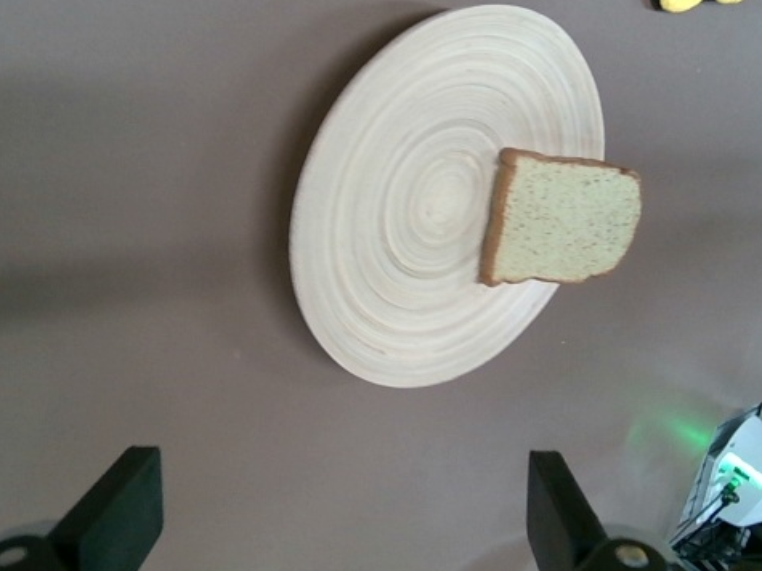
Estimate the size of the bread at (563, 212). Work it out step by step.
Physical size ≈ 10.8 cm
Opposite edges: (554, 281), (572, 157)
Size in pixels = √((572 - 554)² + (281 - 157)²) = 125 px
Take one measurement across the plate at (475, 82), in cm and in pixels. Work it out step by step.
Physical size ≈ 28.9 cm
Opposite edges: (374, 383), (508, 6)
Size in pixels = √((508 - 374)² + (383 - 6)²) = 400 px
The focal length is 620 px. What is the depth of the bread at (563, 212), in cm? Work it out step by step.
Distance = focal length · physical size / size in pixels = 620 · 10.8 / 125 = 53.6 cm
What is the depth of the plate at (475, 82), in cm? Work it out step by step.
Distance = focal length · physical size / size in pixels = 620 · 28.9 / 400 = 44.8 cm
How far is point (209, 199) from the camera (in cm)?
38.3
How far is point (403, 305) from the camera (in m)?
0.491
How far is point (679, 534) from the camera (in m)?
1.132
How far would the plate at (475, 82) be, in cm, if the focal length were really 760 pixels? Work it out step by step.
Distance = focal length · physical size / size in pixels = 760 · 28.9 / 400 = 54.9 cm
